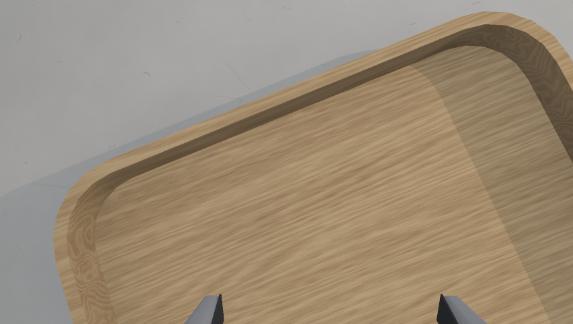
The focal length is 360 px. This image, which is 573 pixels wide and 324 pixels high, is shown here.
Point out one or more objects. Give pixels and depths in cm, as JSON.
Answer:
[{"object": "tray", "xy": [348, 195], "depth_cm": 17.8}]

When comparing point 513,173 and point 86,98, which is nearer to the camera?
point 513,173

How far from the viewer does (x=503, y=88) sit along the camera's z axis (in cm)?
18.0

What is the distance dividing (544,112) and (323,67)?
0.110m

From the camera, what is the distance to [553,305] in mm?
165

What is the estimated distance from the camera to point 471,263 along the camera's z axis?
0.170 m

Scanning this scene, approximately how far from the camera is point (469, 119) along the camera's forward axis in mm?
179

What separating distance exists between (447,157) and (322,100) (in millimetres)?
67

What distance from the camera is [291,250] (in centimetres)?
17.6

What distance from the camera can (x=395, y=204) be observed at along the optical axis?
17.5cm

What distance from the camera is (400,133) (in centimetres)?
18.0

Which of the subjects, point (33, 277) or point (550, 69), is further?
point (33, 277)

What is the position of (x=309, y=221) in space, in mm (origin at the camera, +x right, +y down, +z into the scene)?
(11, 29, 177)

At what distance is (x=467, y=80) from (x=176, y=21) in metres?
0.156

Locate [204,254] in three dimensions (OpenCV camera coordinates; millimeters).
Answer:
(-40, 45, 178)

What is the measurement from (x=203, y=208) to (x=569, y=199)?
175 millimetres

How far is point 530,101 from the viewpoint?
0.178 meters
